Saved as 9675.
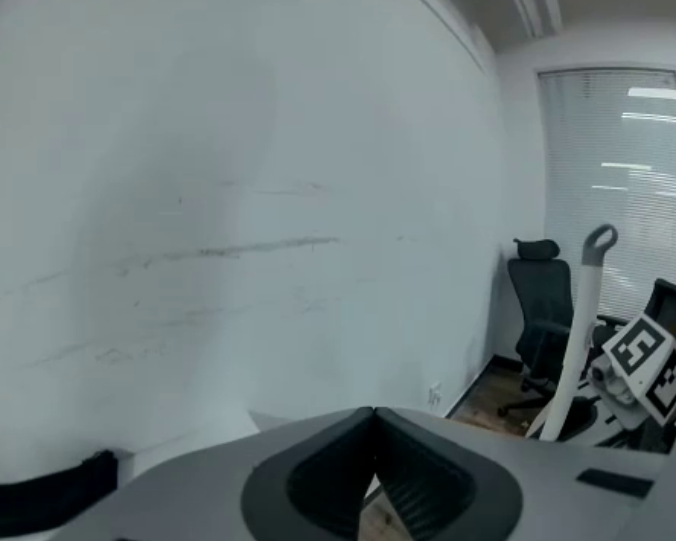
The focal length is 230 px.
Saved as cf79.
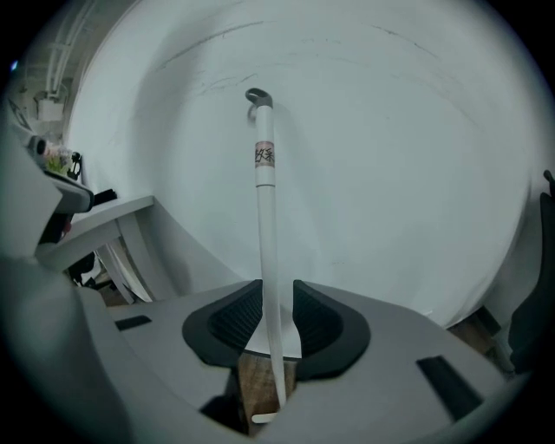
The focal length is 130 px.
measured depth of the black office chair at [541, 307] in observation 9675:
102 cm
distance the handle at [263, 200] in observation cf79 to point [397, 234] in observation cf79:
22 cm
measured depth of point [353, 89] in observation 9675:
49 cm
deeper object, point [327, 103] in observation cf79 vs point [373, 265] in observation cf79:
point [373, 265] in observation cf79
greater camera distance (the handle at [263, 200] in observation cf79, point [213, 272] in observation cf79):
point [213, 272] in observation cf79
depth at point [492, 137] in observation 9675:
111 cm
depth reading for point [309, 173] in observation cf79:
17 cm
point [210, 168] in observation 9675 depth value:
34 cm
